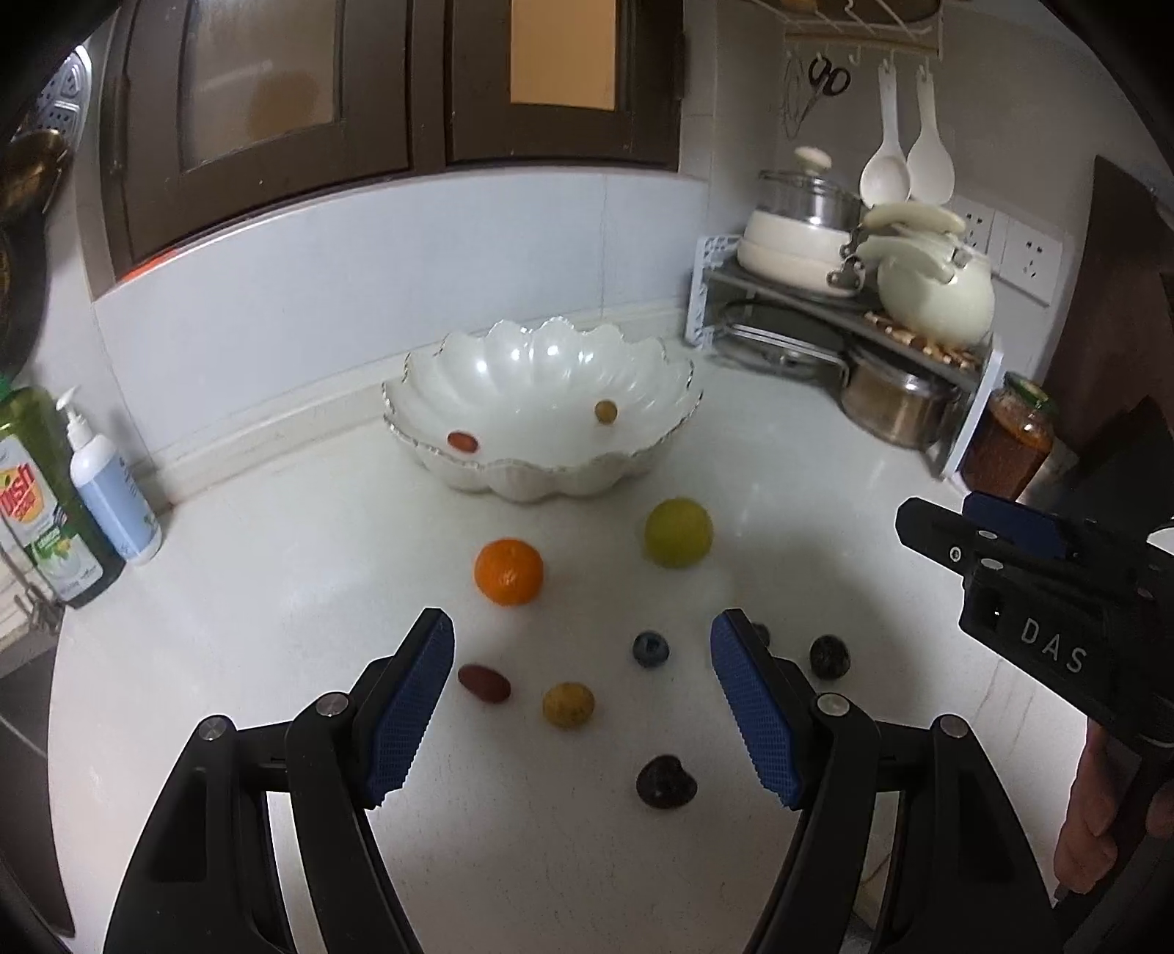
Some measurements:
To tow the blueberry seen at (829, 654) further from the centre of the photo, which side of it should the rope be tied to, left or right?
Right.
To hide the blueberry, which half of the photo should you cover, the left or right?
Right.
